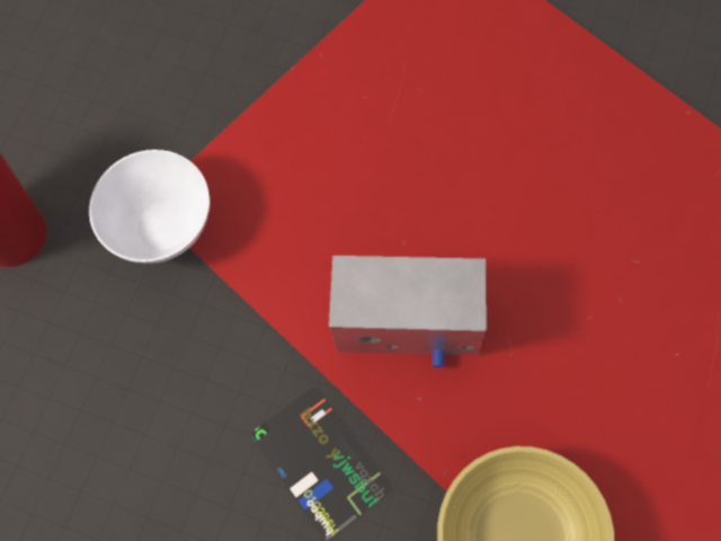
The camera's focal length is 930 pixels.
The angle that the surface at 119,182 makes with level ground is 65°.
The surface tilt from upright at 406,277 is 90°.
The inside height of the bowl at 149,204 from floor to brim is 38 mm.
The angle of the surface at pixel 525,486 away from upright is 57°.
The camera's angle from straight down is 19°.
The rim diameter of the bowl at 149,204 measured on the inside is 79 mm.
